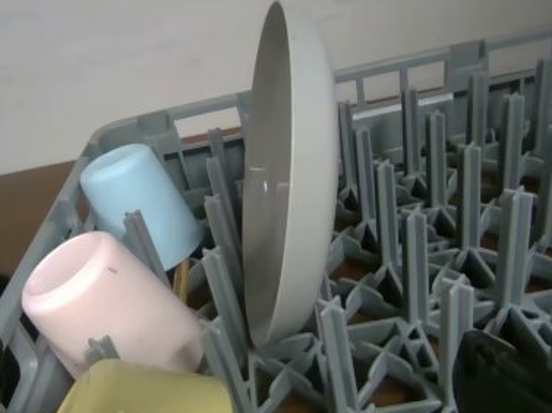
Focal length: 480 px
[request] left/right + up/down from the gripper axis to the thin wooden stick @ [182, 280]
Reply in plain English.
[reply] The in-plane displacement from the gripper axis to the thin wooden stick @ [182, 280] amounts to 32 mm left and 134 mm down.
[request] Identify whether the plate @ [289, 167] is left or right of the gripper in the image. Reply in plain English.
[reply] The lateral correction needed for the plate @ [289, 167] is to the right.
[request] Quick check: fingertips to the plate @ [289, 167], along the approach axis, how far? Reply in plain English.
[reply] The axial distance from the jaws to the plate @ [289, 167] is 86 mm.
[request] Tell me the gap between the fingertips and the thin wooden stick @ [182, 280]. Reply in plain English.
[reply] The Euclidean distance from the gripper fingertips to the thin wooden stick @ [182, 280] is 247 mm.
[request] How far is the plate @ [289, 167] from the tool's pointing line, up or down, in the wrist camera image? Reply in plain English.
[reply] The vertical component of the plate @ [289, 167]'s offset from the gripper axis, in the wrist image, is 4 mm up.
